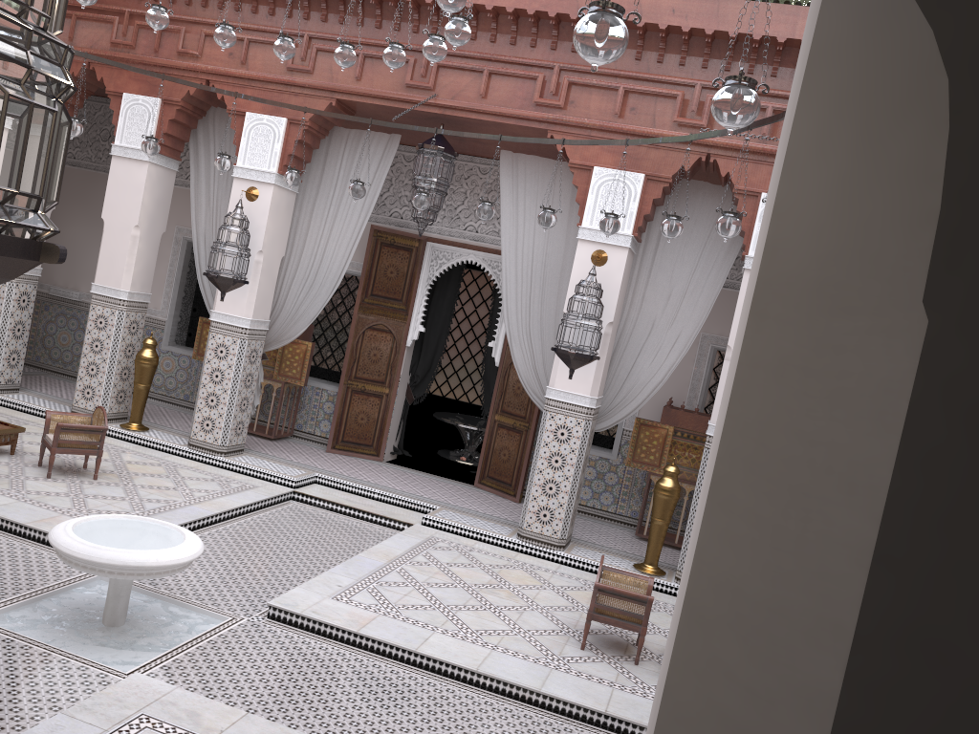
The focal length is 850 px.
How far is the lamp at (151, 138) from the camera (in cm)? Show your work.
Endpoints: (162, 79), (148, 156)
Real size ≈ 34.6 cm
Size in the image = √((162 − 148)² + (156 − 79)²) = 78 px
Distance = focal length × real size / size in the image = 850 × 34.6 / 78 = 377.1 cm
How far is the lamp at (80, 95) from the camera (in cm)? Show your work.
Endpoints: (86, 60), (76, 138)
Real size ≈ 33.5 cm
Size in the image = √((86 − 76)² + (138 − 60)²) = 79 px
Distance = focal length × real size / size in the image = 850 × 33.5 / 79 = 360.4 cm
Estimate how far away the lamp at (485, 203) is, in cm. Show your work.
Endpoints: (501, 140), (476, 216)
Real size ≈ 33.0 cm
Size in the image = √((501 − 476)² + (216 − 140)²) = 80 px
Distance = focal length × real size / size in the image = 850 × 33.0 / 80 = 350.6 cm
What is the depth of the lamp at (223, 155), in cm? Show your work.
Endpoints: (235, 94), (231, 171)
Real size ≈ 34.4 cm
Size in the image = √((235 − 231)² + (171 − 94)²) = 77 px
Distance = focal length × real size / size in the image = 850 × 34.4 / 77 = 379.7 cm
